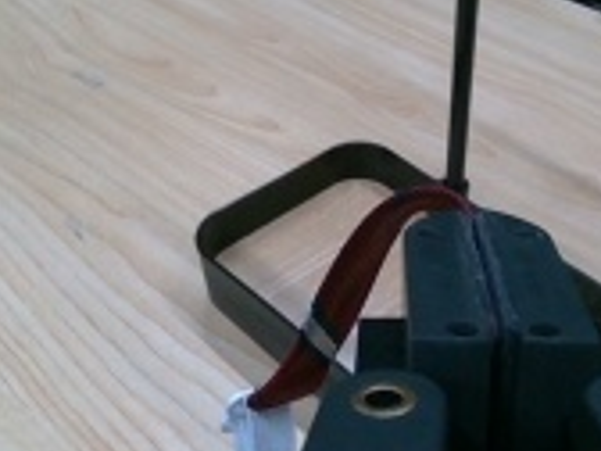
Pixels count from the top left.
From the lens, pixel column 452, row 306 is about 83 mm away.
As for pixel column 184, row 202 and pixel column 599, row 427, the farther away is pixel column 184, row 202.
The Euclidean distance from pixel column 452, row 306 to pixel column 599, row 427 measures 22 mm.
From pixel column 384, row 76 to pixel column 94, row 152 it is 163 mm.
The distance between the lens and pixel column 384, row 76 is 446 mm.
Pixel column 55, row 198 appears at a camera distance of 379 mm.
